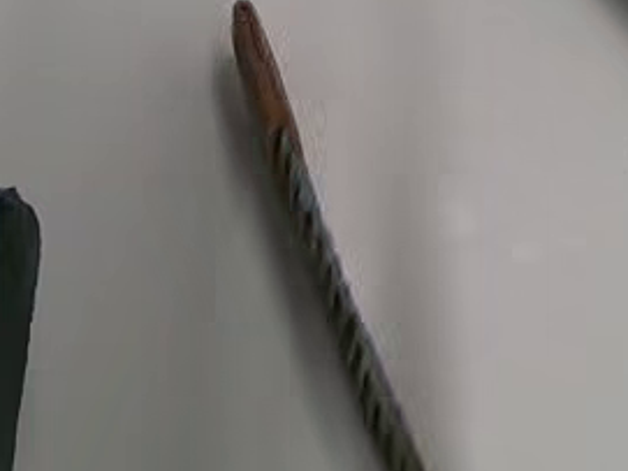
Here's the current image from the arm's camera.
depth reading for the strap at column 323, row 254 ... 0.17 m
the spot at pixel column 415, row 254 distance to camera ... 0.18 m
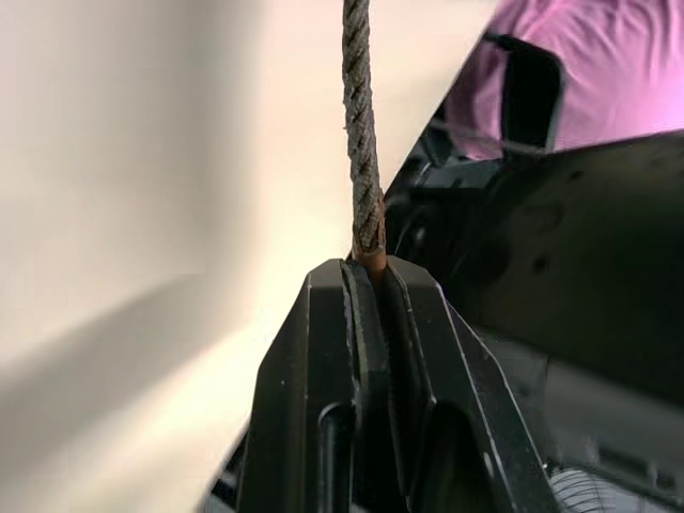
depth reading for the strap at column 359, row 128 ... 0.08 m
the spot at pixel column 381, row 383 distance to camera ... 0.06 m
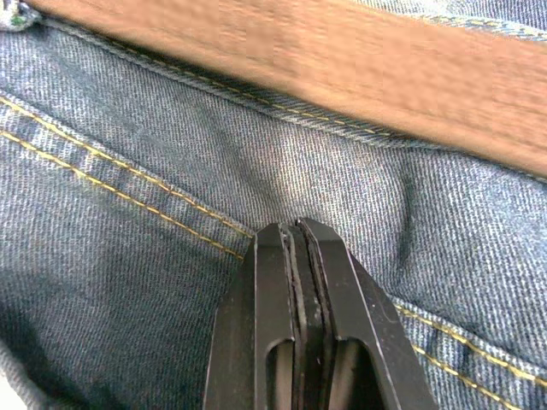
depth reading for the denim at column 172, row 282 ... 0.09 m
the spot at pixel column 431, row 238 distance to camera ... 0.09 m
